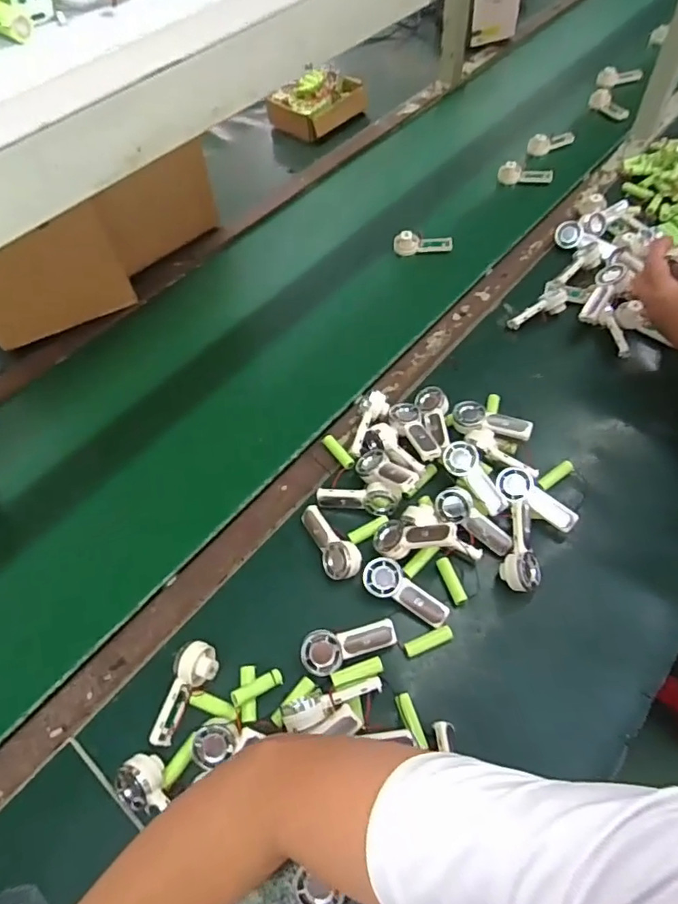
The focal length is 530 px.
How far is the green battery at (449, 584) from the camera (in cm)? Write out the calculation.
Opposite edges: (440, 557), (462, 604)
True size ≈ 5.5 cm
Size in pixels = sqrt((462 - 440)^2 + (604 - 557)^2) = 52 px
Depth = focal length * true size / size in pixels = 530 * 5.5 / 52 = 56.1 cm
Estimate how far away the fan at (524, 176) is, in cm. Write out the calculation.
Opposite edges: (497, 173), (553, 173)
True size ≈ 10.5 cm
Size in pixels = 553 - 497 = 56 px
Depth = focal length * true size / size in pixels = 530 * 10.5 / 56 = 99.4 cm
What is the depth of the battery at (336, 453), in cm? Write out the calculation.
Opposite edges: (325, 436), (352, 468)
True size ≈ 5.2 cm
Size in pixels = sqrt((352 - 325)^2 + (468 - 436)^2) = 42 px
Depth = focal length * true size / size in pixels = 530 * 5.2 / 42 = 65.6 cm
